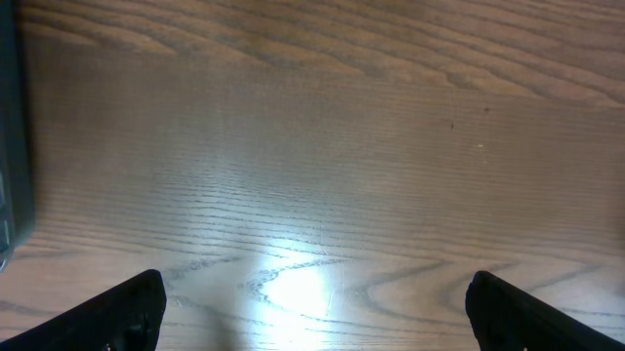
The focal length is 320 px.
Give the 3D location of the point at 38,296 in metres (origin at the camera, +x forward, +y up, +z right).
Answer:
(0.293, -0.113, -0.258)

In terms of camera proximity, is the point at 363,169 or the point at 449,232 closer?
the point at 363,169

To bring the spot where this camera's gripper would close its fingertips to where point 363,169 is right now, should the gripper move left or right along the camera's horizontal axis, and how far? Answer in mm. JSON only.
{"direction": "right", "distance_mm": 48}

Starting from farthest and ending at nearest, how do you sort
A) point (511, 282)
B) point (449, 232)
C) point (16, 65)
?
point (511, 282) > point (449, 232) > point (16, 65)

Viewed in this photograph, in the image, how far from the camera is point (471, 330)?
1.206 ft

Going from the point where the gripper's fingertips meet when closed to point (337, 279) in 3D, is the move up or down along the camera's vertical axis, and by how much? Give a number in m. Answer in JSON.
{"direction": "down", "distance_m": 0.074}

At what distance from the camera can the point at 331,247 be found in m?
0.32

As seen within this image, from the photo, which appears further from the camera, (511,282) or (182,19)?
(511,282)

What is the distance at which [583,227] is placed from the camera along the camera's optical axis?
1.165ft

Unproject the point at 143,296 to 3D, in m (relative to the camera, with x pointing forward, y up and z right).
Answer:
(0.084, -0.032, -0.046)

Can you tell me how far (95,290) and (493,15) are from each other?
453 millimetres

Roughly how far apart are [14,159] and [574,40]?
50.0 centimetres

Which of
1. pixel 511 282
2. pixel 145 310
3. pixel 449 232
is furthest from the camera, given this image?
pixel 511 282

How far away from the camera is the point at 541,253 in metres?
0.36

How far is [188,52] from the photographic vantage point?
0.861 ft

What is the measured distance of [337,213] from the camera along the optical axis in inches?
12.32

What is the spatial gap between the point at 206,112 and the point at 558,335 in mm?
271

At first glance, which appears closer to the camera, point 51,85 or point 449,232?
point 51,85

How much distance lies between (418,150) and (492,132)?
79 millimetres

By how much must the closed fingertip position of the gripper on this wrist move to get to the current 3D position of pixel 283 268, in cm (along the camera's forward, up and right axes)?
(22.4, -5.9, -3.1)

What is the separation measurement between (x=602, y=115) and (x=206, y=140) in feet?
1.30

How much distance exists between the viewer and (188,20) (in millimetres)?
257

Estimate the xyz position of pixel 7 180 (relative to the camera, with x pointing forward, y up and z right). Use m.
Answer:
(0.229, -0.003, -0.224)

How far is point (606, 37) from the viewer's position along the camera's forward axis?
307 millimetres

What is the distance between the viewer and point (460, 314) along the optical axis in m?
0.36

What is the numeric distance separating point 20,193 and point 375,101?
0.31 meters

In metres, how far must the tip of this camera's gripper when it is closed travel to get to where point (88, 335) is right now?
0.06
